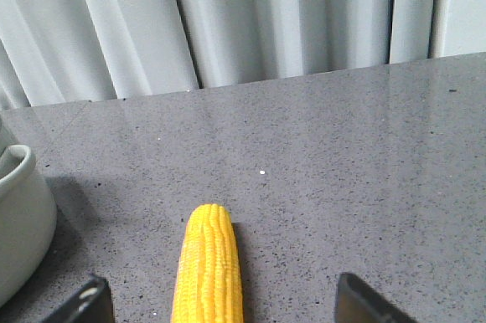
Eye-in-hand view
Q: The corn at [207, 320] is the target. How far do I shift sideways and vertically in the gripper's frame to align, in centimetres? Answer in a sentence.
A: In the tool frame, pointing the fingers straight at the corn at [207, 320] calls for a shift of 0.8 cm left and 10.2 cm down.
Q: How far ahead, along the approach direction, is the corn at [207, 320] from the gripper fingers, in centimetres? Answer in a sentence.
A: Along the gripper's pointing direction, the corn at [207, 320] lies ahead of the fingertips by 12.4 cm.
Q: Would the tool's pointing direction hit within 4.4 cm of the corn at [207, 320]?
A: no
